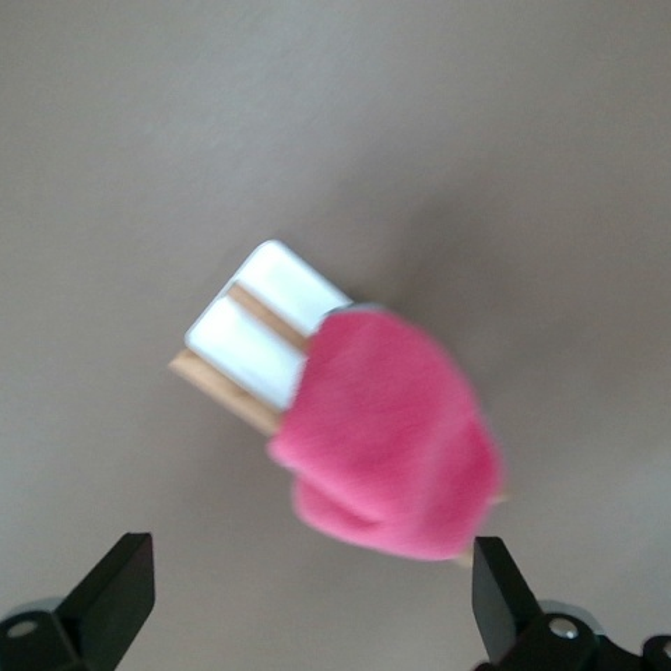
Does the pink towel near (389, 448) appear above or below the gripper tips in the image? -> above
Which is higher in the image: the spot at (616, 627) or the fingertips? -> the fingertips
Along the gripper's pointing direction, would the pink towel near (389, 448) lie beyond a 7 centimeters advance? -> yes
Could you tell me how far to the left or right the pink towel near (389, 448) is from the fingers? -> right: 0.033 meters
